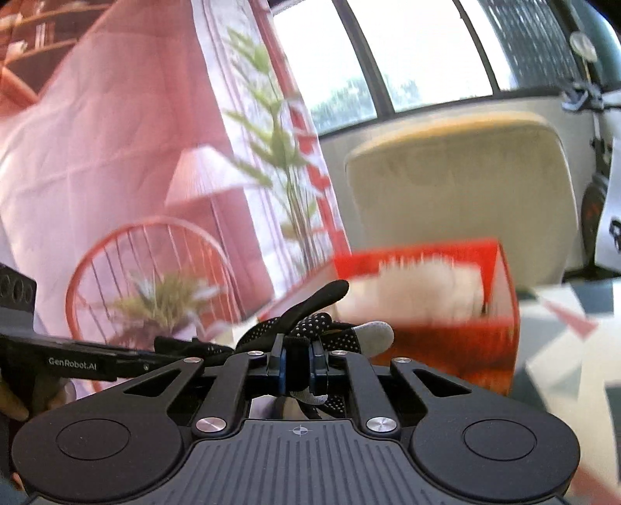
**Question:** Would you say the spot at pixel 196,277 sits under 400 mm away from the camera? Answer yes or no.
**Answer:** no

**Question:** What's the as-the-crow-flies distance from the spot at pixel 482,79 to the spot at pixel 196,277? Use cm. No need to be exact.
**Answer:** 183 cm

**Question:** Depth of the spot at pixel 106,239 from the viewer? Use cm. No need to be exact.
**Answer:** 47 cm

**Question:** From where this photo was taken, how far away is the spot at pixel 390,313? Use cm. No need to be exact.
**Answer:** 39 cm

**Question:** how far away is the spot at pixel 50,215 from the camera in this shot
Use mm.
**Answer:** 378 mm

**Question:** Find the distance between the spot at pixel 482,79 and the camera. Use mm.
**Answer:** 1154 mm

